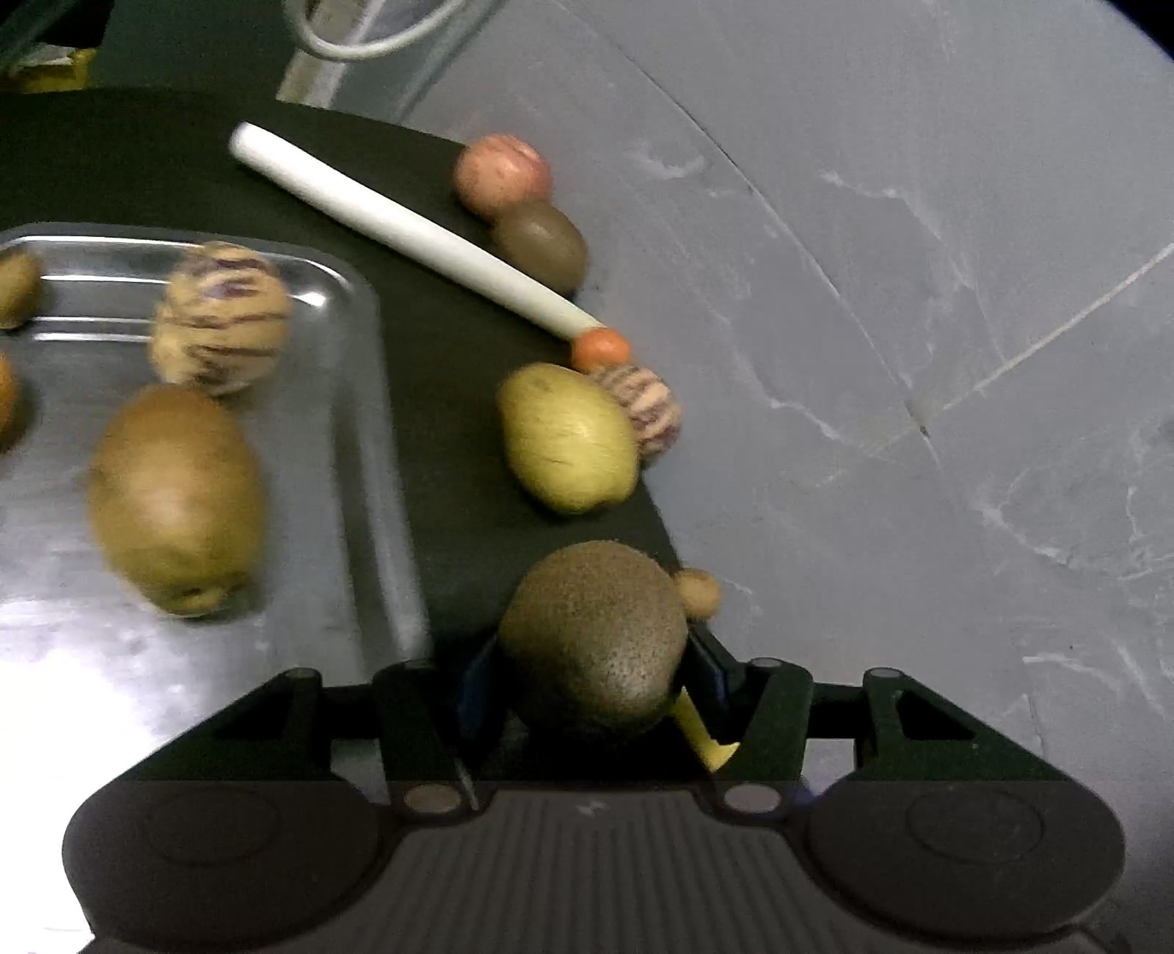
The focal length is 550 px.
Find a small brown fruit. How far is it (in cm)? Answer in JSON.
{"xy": [698, 591], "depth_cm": 24.6}
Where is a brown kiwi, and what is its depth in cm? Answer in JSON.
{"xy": [599, 635], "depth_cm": 12.8}
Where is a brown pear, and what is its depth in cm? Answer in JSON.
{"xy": [177, 496], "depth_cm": 10.0}
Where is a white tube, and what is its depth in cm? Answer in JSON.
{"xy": [412, 235], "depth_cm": 23.7}
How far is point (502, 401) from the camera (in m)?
0.218
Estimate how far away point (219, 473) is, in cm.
11.0
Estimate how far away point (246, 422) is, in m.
0.163
